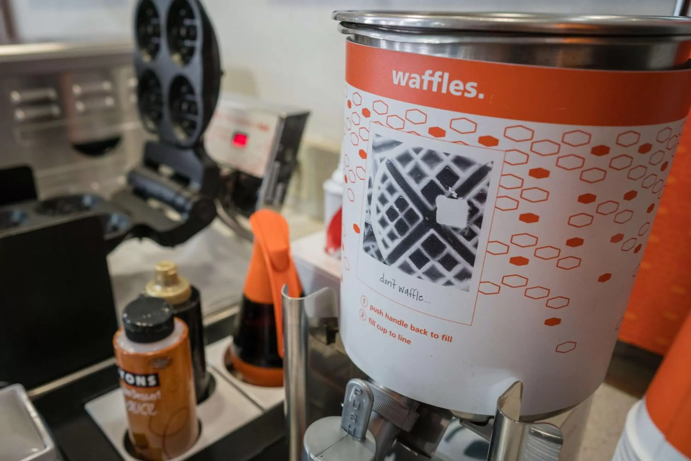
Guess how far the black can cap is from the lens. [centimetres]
62.4 cm
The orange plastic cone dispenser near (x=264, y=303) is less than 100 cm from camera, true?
yes
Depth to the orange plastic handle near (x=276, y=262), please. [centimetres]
68.6 cm
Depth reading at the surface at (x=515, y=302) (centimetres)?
46.8 cm
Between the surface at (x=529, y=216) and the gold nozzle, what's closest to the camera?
the surface at (x=529, y=216)
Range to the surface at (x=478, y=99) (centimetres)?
43.9 cm
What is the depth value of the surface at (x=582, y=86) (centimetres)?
42.7 cm
